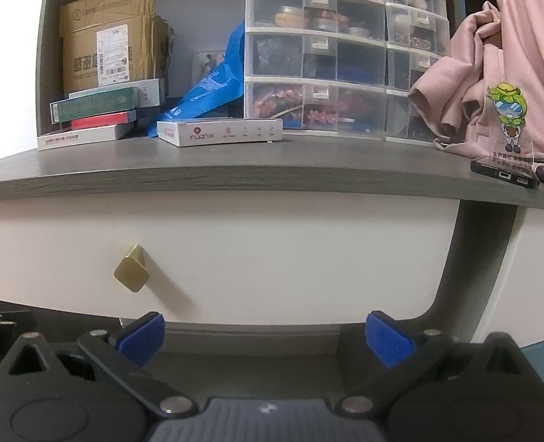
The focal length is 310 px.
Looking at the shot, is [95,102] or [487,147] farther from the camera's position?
[95,102]

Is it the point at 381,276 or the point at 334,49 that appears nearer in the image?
the point at 381,276

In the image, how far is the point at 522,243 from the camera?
0.248 metres

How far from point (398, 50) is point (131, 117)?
0.466m

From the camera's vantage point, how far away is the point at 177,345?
0.942 m

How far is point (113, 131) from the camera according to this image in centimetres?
44.7

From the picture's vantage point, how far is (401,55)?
0.440 m

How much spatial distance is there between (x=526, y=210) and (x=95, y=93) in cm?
62.7

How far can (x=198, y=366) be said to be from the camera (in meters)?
0.890

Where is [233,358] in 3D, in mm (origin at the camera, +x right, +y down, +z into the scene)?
(-125, 447, 935)

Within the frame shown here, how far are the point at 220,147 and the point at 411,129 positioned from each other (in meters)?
0.360

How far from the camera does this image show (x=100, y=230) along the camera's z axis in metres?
0.225

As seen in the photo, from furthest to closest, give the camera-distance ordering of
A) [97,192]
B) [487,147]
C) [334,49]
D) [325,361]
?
[325,361] → [334,49] → [487,147] → [97,192]

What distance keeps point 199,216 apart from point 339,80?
357mm

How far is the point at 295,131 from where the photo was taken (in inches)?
18.68

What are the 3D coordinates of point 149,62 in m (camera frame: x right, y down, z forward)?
(-0.239, -0.317, 0.522)

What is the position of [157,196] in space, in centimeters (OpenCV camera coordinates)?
(-8.5, -1.9, 21.8)

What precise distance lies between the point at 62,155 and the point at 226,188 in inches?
10.47

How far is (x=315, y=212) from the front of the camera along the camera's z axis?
0.227m

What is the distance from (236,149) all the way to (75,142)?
0.344m

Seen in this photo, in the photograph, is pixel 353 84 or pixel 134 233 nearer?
pixel 134 233

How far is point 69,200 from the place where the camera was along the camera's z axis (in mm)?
215

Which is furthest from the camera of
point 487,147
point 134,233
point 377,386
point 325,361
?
point 325,361
